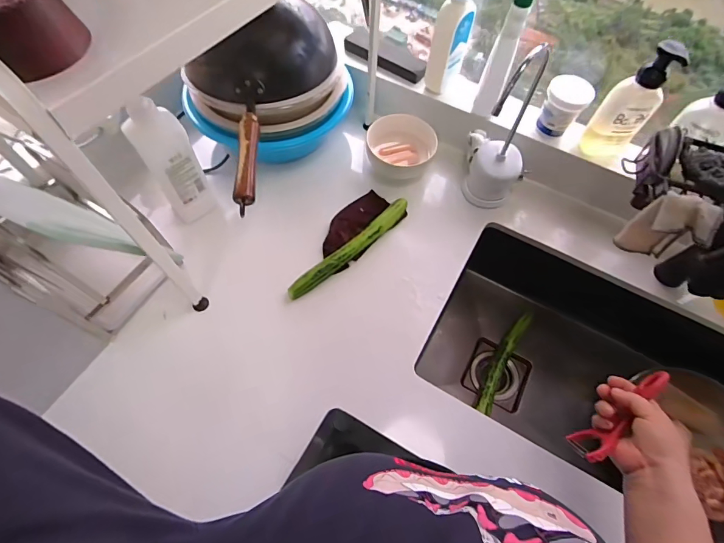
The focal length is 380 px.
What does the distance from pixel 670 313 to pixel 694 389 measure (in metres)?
0.19

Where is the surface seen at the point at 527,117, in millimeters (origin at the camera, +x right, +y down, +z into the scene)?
(341, -316, 789)

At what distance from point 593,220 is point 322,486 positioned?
76.4 centimetres

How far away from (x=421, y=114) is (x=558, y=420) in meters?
0.92

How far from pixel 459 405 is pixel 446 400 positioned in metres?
0.02

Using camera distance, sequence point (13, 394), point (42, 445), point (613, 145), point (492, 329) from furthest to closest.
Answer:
point (492, 329)
point (613, 145)
point (13, 394)
point (42, 445)

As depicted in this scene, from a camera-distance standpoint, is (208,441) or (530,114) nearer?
(208,441)

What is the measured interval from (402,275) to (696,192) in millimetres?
469

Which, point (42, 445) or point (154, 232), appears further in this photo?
point (154, 232)

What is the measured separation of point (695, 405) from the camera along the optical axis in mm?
800

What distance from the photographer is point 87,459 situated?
8.35 inches

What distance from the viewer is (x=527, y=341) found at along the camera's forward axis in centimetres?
109.8

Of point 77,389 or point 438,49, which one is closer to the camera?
point 77,389

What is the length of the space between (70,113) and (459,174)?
27.61 inches

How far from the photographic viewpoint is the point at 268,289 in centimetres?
71.2

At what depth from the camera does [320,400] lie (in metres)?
0.62

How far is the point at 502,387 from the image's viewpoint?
34.61 inches

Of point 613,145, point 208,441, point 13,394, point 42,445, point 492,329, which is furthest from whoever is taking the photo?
point 492,329

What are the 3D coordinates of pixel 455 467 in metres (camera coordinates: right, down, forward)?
(0.140, 0.292, 0.572)

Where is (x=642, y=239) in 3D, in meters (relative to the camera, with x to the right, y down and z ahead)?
(0.428, -0.049, 0.585)

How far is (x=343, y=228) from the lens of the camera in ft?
2.44

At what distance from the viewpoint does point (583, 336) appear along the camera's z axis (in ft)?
3.17

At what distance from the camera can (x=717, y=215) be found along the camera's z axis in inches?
19.39
